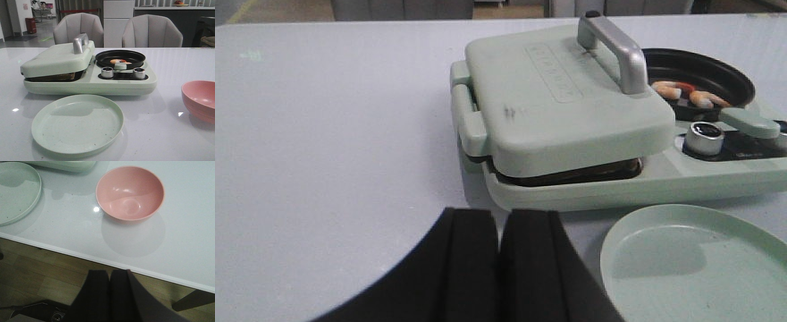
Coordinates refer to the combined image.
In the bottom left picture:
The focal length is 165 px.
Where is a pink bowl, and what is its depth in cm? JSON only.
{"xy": [130, 193], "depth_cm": 38.5}
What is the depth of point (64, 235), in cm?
35.6
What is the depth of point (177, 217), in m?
0.365
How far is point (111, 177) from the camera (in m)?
0.365
